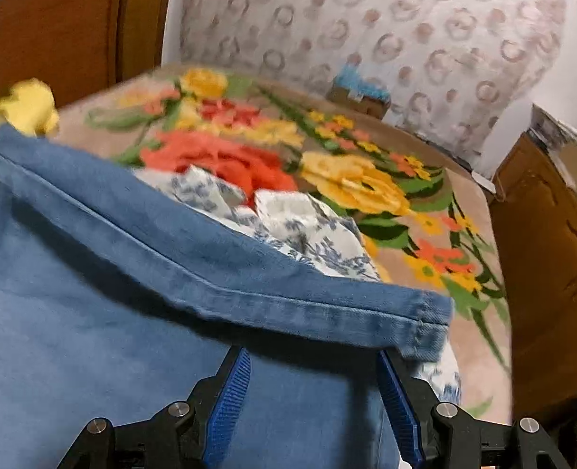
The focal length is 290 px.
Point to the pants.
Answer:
(77, 311)

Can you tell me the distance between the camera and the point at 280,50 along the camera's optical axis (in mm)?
1547

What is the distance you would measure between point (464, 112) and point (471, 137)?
0.173m

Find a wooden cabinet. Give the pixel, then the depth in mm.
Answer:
(566,278), 730 mm

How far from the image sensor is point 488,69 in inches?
47.60

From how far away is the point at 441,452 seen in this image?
0.053 metres

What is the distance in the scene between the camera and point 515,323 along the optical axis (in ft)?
3.083

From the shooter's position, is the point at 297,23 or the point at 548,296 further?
the point at 297,23

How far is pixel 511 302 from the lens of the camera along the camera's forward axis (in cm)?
101.3

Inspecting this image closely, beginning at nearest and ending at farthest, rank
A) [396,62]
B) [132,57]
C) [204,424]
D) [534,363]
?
1. [204,424]
2. [534,363]
3. [132,57]
4. [396,62]

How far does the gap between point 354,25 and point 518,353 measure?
1.808 m

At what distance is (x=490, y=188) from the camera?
4.820ft

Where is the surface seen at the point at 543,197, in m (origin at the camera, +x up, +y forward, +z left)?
(0.228, 1.002, -1.171)

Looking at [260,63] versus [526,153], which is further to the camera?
[260,63]

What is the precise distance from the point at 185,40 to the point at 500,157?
219.4 centimetres

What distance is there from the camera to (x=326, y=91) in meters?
1.650

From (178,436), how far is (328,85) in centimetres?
184.9

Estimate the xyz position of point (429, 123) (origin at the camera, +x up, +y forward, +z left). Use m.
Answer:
(0.699, 1.564, -0.825)

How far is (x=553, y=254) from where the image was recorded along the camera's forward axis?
838 millimetres
